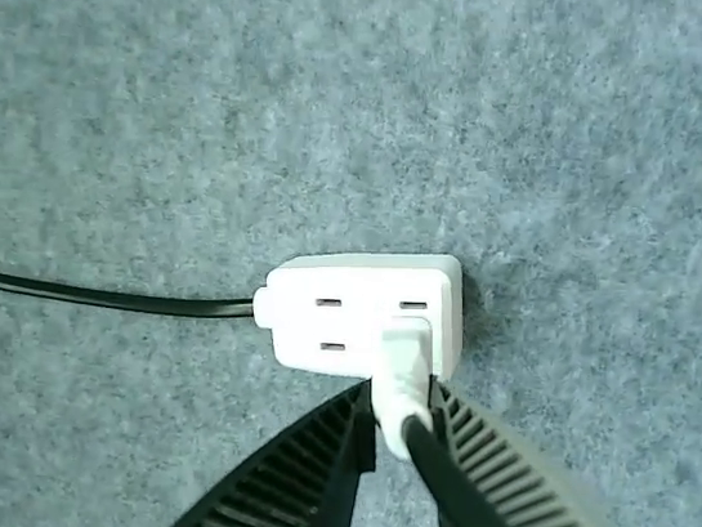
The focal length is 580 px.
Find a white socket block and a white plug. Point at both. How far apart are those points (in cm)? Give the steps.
White socket block: at (348, 309), depth ≈ 14.8 cm
White plug: at (405, 364), depth ≈ 12.8 cm
Gap across the image ≈ 1.9 cm
Depth gap = 14.8 − 12.8 = 2.0 cm
Straight-line distance = √(gap across the image² + depth gap²) = √(1.9² + 2.0²) = 2.8 cm
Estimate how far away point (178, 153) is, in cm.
16.0
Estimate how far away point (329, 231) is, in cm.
16.0
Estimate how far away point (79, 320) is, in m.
0.184
